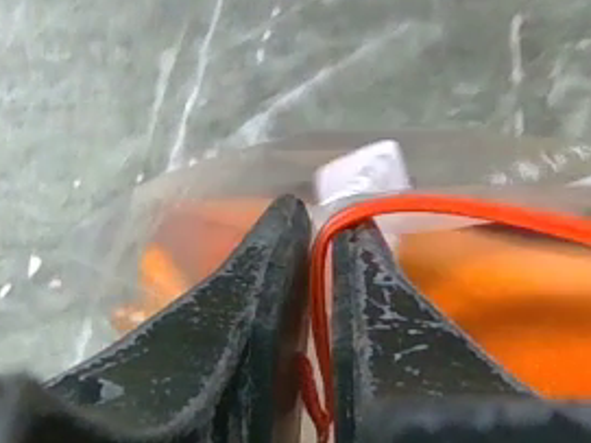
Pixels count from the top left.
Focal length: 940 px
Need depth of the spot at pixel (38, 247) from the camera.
14.0 inches
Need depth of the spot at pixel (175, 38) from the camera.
14.5 inches
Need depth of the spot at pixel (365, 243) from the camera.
4.8 inches
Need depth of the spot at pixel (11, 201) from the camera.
14.0 inches
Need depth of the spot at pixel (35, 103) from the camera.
14.1 inches
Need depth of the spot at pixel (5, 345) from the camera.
13.8 inches
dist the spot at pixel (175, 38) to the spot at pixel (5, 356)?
5.2 inches
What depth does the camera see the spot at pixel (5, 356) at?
13.8 inches
